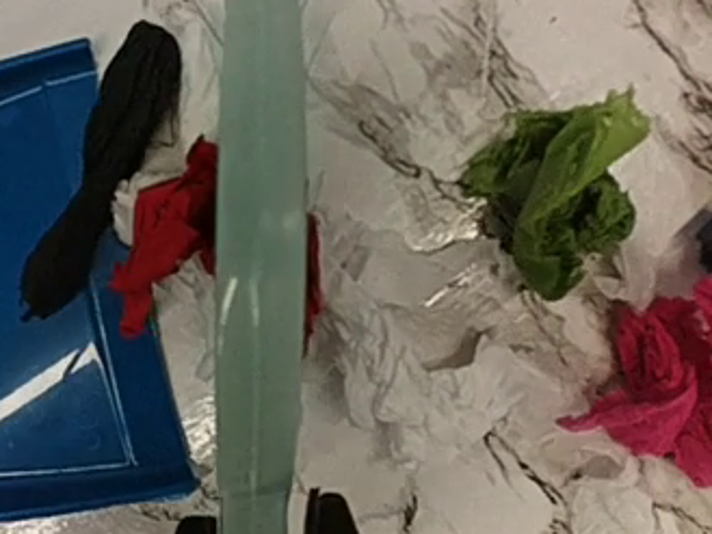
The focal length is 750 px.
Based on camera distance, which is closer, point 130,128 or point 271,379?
point 271,379

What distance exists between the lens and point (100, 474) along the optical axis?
197 mm

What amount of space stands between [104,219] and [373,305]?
0.073 metres

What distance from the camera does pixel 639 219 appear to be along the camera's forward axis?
19.4 cm

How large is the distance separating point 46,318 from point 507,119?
0.136 metres

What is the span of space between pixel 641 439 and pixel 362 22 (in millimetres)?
131

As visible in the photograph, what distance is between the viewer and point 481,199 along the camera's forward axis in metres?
0.191

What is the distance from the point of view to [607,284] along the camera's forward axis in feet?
0.640

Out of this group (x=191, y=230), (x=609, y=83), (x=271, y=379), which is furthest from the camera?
(x=609, y=83)

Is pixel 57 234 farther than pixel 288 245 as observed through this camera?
Yes

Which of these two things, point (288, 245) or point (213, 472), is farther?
point (213, 472)

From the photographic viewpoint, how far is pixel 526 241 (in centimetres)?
17.2

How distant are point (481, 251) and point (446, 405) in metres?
0.041

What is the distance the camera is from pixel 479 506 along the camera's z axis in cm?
19.8

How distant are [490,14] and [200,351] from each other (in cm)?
12.0

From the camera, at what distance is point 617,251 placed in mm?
195

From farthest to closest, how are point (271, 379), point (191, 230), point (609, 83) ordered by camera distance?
1. point (609, 83)
2. point (191, 230)
3. point (271, 379)

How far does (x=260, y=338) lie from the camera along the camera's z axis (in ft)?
0.261

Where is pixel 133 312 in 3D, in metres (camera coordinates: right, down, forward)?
(-0.057, 0.012, 0.188)

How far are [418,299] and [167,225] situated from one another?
0.224 feet

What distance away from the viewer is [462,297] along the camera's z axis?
0.196m

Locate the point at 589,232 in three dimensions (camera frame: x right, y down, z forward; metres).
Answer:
(0.057, -0.007, 0.175)

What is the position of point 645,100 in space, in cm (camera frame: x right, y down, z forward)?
(8.1, -4.3, 19.3)
